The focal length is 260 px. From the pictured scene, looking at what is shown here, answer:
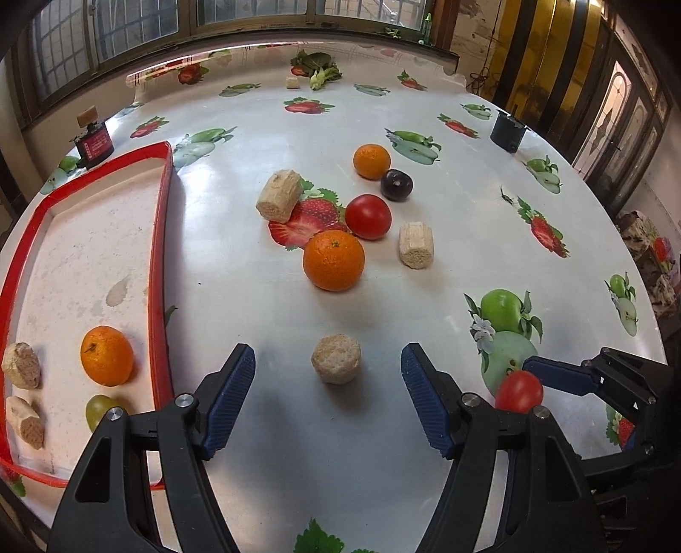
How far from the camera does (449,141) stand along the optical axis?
31.4 centimetres

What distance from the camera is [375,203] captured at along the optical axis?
172 mm

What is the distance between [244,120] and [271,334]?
304 millimetres

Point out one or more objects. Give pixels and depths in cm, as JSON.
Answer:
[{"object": "orange", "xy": [107, 355], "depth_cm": 9.6}, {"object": "cork chunk", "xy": [336, 358], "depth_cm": 12.0}, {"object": "red tray", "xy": [160, 255], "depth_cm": 14.7}]

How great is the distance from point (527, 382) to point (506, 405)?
0.056 ft

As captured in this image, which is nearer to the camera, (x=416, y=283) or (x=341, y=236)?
(x=341, y=236)

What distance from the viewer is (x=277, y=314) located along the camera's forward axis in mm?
150

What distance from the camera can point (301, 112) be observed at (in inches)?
12.48

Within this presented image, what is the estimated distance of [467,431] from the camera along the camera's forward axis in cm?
6.0

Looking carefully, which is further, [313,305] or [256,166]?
[256,166]

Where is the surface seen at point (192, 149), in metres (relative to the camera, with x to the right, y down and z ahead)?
(-0.159, -0.154, 0.253)

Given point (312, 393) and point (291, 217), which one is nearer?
point (312, 393)

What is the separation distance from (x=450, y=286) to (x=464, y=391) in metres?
0.074

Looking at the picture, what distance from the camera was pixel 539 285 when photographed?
0.587ft

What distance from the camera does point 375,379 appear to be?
13.2cm

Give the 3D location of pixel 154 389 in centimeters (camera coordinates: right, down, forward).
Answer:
(-7.8, 5.0, 9.2)

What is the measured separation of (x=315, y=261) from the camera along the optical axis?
0.143 metres

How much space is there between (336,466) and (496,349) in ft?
0.408
